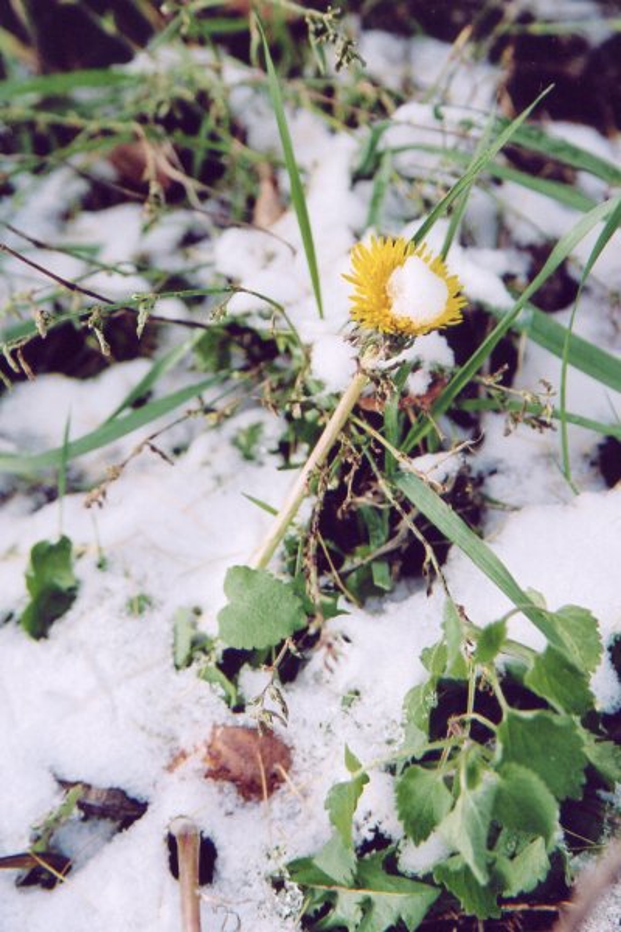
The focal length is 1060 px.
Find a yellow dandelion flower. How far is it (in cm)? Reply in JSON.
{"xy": [402, 288], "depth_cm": 31.9}
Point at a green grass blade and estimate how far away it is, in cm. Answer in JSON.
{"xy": [291, 170], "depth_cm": 36.8}
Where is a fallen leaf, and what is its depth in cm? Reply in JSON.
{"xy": [247, 760], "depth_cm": 36.4}
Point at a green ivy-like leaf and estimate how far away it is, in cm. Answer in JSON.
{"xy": [472, 825], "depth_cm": 30.1}
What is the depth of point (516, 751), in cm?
30.3
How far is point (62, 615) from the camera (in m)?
0.397
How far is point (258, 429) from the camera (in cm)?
42.3
